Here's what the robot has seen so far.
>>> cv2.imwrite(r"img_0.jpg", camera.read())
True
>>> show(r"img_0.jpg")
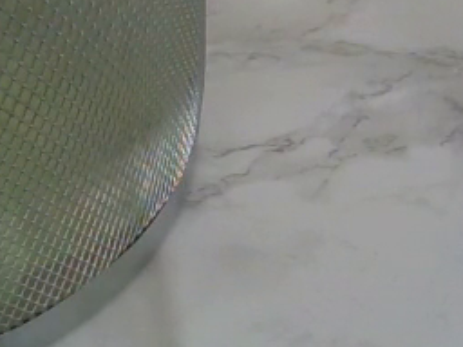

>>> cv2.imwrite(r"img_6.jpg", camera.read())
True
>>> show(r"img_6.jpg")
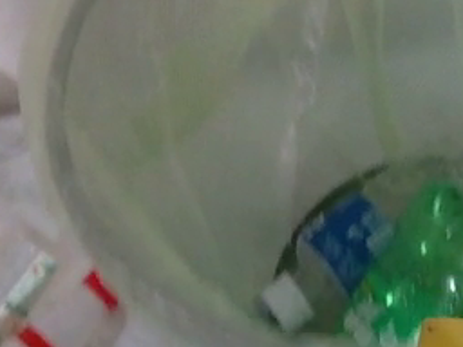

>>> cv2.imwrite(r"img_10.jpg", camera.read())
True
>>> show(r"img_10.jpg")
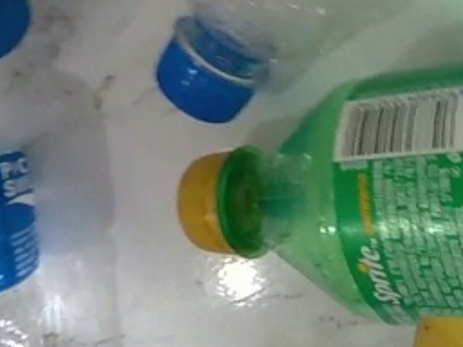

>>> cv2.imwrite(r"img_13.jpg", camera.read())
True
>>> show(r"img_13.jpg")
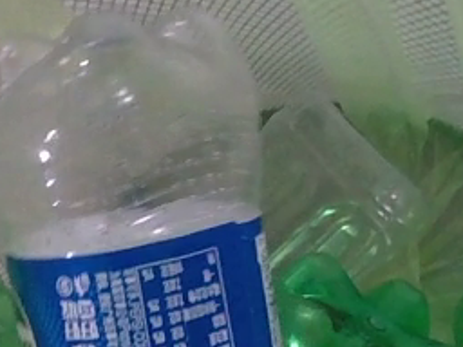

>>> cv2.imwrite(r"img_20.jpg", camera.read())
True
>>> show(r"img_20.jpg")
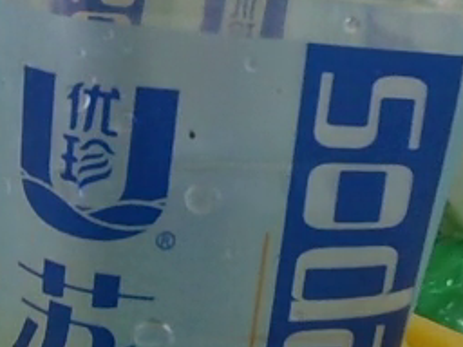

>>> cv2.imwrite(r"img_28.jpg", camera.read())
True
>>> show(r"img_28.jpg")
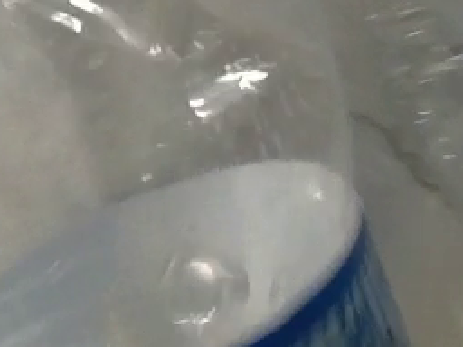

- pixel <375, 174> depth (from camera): 120 mm
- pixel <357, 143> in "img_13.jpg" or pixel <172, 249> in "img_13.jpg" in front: pixel <172, 249> in "img_13.jpg"
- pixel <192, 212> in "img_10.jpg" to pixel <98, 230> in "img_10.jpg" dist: 72 mm
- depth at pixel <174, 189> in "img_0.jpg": 232 mm
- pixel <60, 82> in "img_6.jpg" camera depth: 265 mm
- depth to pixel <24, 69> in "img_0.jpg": 145 mm
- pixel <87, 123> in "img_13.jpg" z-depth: 140 mm
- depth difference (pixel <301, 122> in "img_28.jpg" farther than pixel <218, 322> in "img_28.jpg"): 42 mm
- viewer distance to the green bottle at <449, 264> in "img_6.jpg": 406 mm
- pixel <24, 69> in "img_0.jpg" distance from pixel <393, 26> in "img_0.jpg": 228 mm
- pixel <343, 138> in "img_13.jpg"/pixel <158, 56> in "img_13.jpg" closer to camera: pixel <158, 56> in "img_13.jpg"
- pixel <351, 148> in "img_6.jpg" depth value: 484 mm
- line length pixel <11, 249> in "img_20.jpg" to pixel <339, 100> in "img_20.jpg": 30 mm
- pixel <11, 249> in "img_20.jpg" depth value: 61 mm
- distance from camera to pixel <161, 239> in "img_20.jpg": 58 mm
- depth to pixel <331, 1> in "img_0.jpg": 350 mm
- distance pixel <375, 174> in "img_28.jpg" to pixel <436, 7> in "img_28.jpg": 29 mm
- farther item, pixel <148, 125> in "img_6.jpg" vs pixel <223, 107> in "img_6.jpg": pixel <223, 107> in "img_6.jpg"
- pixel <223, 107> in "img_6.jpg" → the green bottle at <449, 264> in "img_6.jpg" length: 151 mm
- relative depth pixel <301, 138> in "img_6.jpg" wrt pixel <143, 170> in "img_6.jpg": 121 mm
